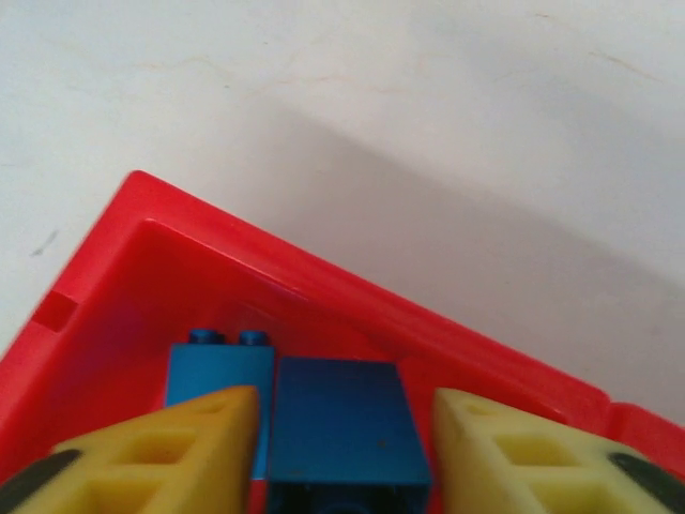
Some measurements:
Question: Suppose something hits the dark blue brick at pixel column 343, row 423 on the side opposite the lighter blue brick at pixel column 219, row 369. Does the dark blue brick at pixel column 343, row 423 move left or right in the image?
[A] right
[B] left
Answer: [B] left

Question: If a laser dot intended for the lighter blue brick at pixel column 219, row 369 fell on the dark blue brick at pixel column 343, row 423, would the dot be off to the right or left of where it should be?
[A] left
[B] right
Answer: [B] right

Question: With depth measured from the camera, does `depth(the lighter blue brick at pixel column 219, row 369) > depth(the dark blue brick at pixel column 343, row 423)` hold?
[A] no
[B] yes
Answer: [B] yes

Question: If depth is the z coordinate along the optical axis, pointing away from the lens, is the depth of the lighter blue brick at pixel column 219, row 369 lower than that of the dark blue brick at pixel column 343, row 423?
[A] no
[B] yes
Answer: [A] no

